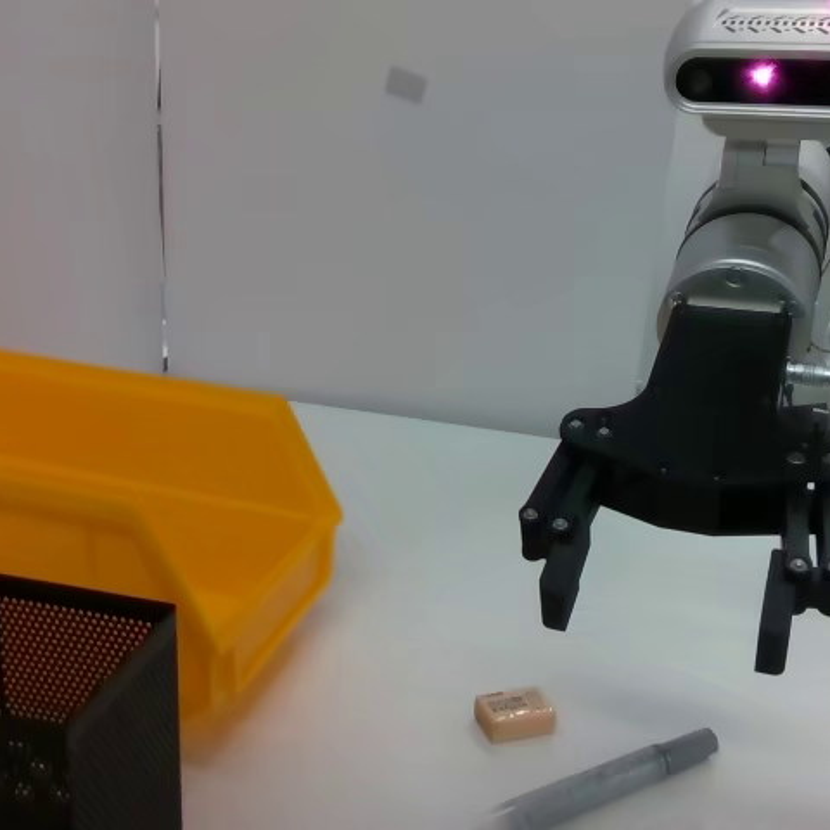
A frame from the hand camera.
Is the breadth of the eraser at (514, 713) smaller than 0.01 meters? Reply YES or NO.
NO
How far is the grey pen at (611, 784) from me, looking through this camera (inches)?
17.6 inches
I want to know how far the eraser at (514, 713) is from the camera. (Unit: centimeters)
48.2 centimeters
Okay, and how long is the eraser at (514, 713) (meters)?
0.036 meters
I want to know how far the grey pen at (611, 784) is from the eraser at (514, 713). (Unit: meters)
0.056 meters
